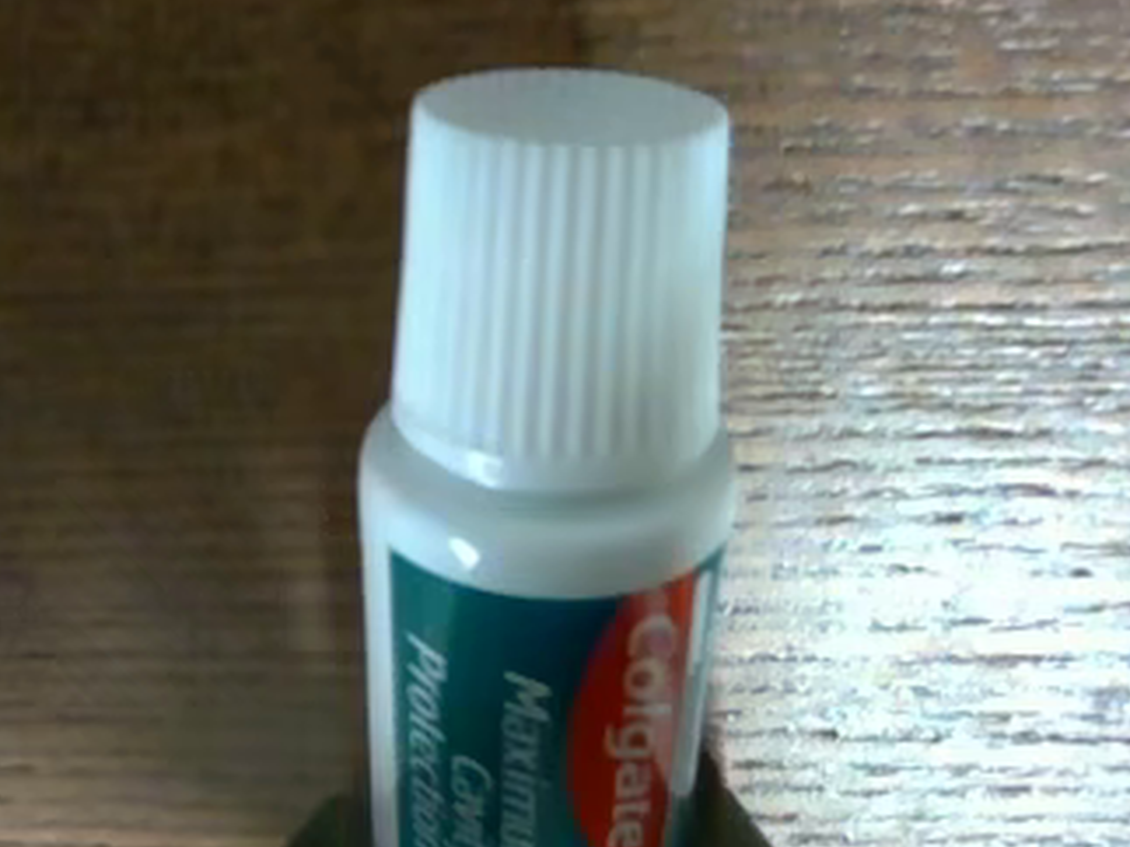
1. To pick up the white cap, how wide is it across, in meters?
0.017m
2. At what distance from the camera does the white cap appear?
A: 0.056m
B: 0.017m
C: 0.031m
A: 0.056m
